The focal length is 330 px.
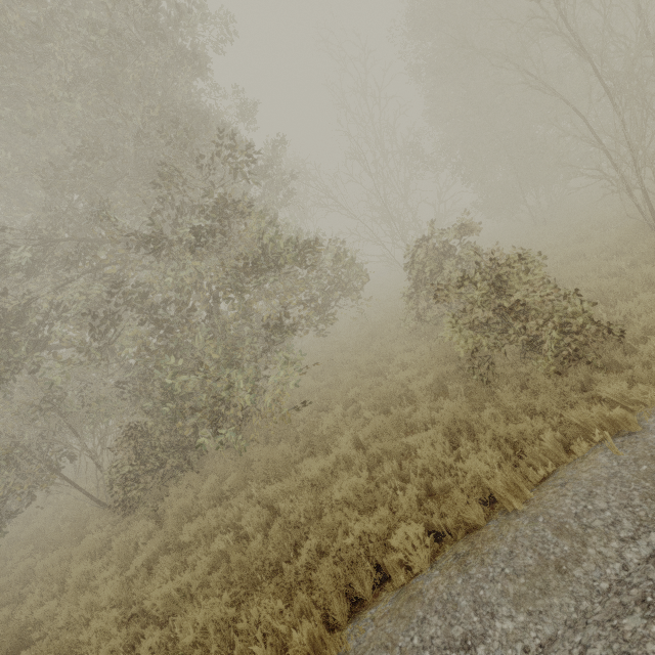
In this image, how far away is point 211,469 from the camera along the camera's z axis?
915 cm

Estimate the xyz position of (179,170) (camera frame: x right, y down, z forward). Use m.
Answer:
(-3.06, -3.25, 6.77)

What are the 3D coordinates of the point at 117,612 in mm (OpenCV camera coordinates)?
(-3158, 4280, 4918)

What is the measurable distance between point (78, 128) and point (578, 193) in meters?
23.8

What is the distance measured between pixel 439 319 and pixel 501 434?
285 inches

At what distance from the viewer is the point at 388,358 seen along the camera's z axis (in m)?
10.5

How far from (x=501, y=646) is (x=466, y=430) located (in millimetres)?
3079

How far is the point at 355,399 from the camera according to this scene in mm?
8594

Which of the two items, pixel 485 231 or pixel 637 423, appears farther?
pixel 485 231

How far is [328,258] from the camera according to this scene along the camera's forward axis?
1034 cm

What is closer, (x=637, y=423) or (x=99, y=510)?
(x=637, y=423)

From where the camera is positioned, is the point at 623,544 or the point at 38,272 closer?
the point at 623,544

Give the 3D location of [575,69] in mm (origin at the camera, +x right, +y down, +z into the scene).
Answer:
(10136, -10554, 13375)

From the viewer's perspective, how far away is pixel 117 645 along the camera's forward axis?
4.65 meters

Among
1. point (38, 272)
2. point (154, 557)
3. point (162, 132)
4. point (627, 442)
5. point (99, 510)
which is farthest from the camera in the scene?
point (99, 510)

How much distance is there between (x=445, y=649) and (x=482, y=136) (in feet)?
79.6

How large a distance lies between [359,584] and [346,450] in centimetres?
243

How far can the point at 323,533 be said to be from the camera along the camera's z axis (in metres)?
4.66

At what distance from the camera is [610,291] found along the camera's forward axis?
738cm

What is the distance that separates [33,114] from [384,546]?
11841 mm

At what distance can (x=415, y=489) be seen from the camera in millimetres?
4504

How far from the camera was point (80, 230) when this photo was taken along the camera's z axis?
961cm

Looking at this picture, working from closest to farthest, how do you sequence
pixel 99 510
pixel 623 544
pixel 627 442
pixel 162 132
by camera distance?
pixel 623 544, pixel 627 442, pixel 162 132, pixel 99 510
